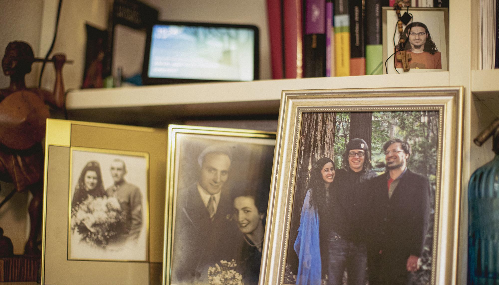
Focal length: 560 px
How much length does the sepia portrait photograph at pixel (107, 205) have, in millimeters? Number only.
154
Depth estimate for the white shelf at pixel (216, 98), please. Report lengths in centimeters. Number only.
79
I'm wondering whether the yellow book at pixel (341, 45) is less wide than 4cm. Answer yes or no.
yes
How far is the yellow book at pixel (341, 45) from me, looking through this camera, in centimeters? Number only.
80
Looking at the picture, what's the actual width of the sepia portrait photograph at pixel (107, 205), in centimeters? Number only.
11
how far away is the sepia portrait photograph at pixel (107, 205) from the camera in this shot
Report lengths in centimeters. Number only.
79
